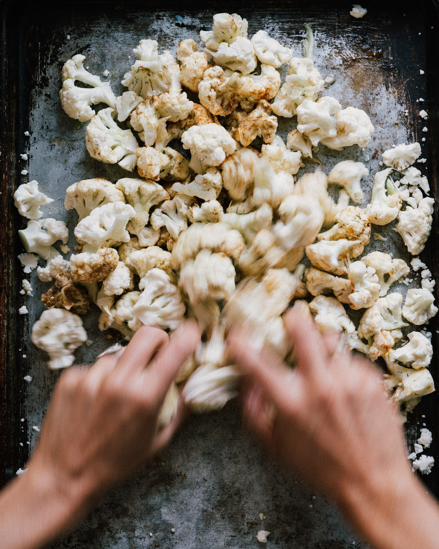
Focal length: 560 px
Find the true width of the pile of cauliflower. 30.9 centimetres
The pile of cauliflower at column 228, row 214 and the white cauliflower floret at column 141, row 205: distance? 6.5 centimetres
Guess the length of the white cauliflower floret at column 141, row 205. 4.9 centimetres
